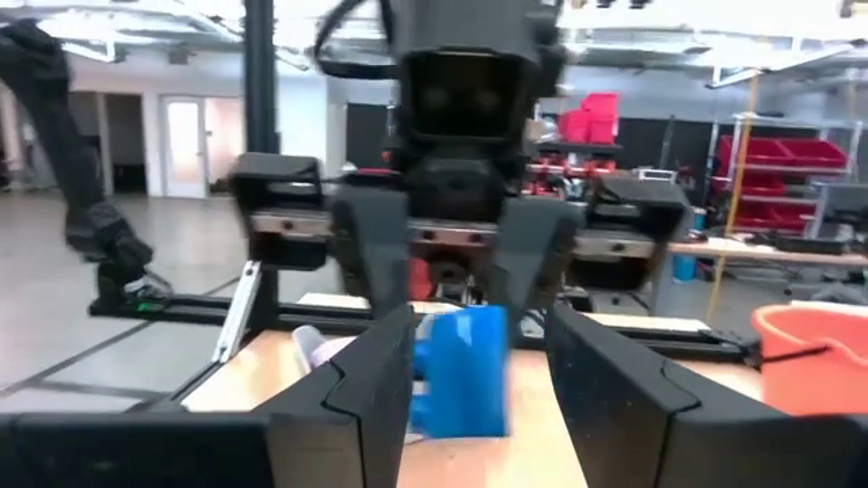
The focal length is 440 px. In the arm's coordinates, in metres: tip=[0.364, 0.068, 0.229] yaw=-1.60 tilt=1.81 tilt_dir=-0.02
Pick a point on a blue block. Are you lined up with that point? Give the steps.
Blue block: at (463, 354)
Going straight down, the gripper lands at: (476, 342)
Gap right in the image ≈ -0.003 m
Gap up in the image ≈ 0.001 m
Image right, in the arm's axes = (cos(yaw), sin(yaw)) = (cos(-1.60), sin(-1.60)) = (-0.029, -1.000)
Image up, in the arm's axes = (-sin(yaw), cos(yaw)) = (1.000, -0.029)
Move = gap right · image right + gap up · image up = -0.003 · (-0.029, -1.000) + 0.001 · (1.000, -0.029) = (0.001, 0.003) m
Goal = tip + move = (0.364, 0.068) + (0.001, 0.003) = (0.365, 0.071) m
Distance to move = √(0.001² + 0.003²) = 0.003 m
Lined up (within 0.02 m)? 0.003 < 0.02, so yes
